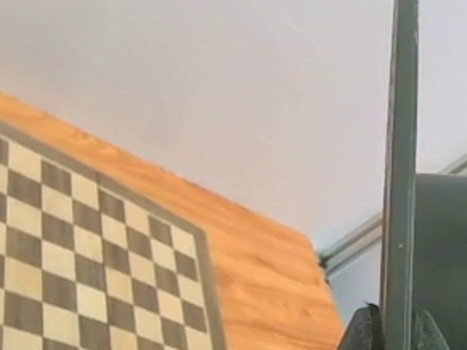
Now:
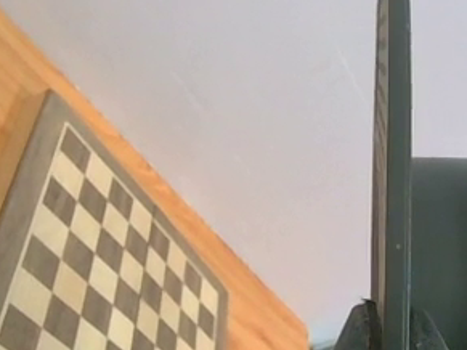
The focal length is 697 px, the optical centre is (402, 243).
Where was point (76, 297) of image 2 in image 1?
[32, 286]
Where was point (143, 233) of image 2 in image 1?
[91, 203]
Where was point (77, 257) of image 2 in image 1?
[23, 248]
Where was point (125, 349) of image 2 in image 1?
[102, 318]
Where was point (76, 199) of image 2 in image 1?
[4, 193]
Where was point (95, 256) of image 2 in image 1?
[42, 241]
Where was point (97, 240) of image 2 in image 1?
[40, 225]
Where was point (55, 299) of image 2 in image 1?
[9, 294]
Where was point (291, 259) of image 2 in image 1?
[264, 179]
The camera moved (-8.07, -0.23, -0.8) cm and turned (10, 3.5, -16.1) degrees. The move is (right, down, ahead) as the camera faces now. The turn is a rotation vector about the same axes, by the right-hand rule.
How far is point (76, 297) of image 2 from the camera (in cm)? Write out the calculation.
Same point in image 1: (32, 286)
Lens distortion: small
Without the rotation = (32, 286) rotated by (-10, -3.5, 16.1) degrees = (-44, 296)
Parallax in x = -44 - 76 = -120 px
Pixels from centre = -44 - 402 = -446 px
Depth = (focal length × move right - pixels from centre × move ahead) / parallax = (697 × (-8.07) - (-446) × (-0.8)) / (-120) = (-5624.79 - 356.8) / (-120) = -5981.59 / (-120) = 49.8 cm
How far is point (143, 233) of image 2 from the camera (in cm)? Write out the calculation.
Same point in image 1: (91, 203)
Lens distortion: small
Without the rotation = (91, 203) rotated by (-10, -3.5, 16.1) degrees = (48, 231)
Parallax in x = 48 - 143 = -95 px
Pixels from centre = 48 - 402 = -354 px
Depth = (focal length × move right - pixels from centre × move ahead) / parallax = (697 × (-8.07) - (-354) × (-0.8)) / (-95) = (-5624.79 - 283.2) / (-95) = -5907.99 / (-95) = 62.2 cm
